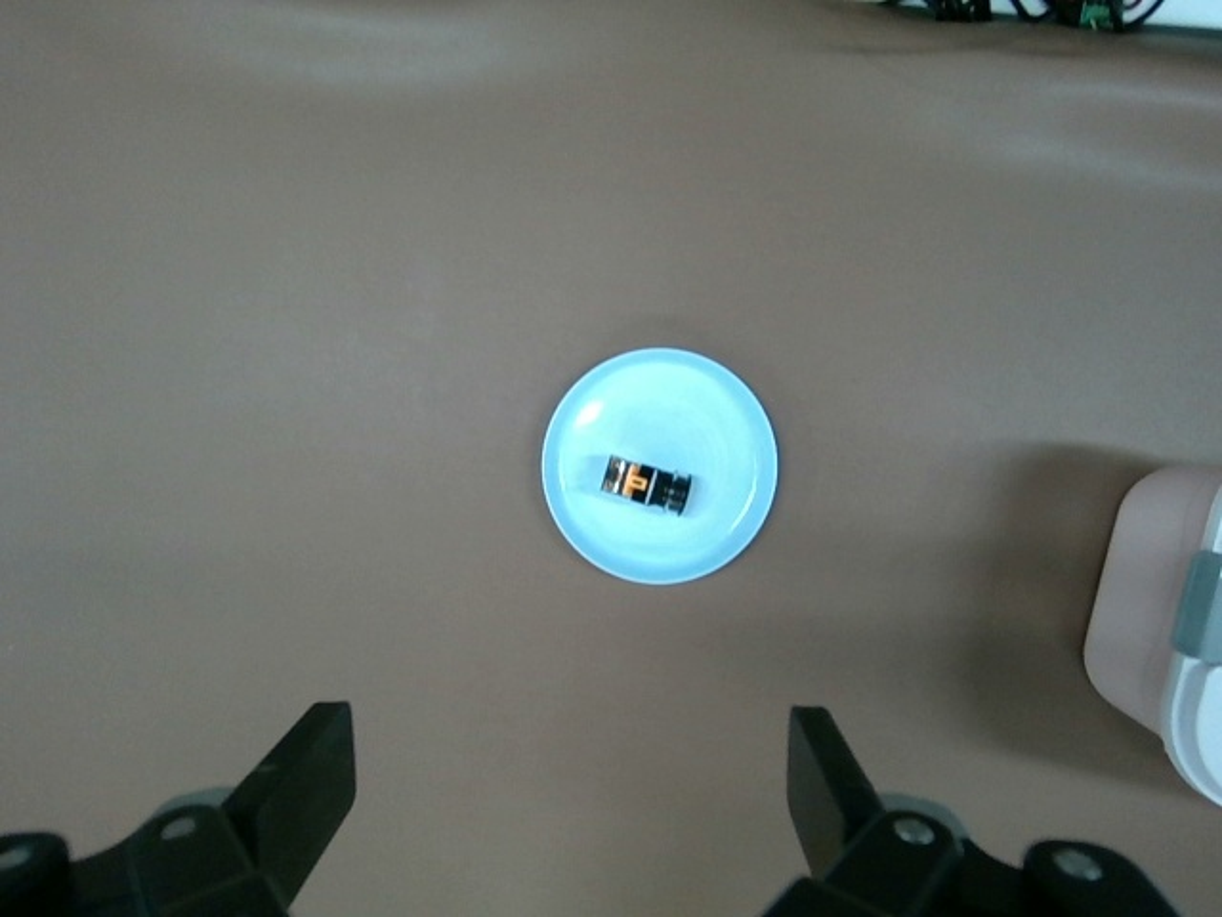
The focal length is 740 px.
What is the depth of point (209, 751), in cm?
62.5
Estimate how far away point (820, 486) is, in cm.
60.0
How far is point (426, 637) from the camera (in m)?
0.616
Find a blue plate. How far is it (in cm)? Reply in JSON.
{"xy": [663, 409], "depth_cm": 59.9}
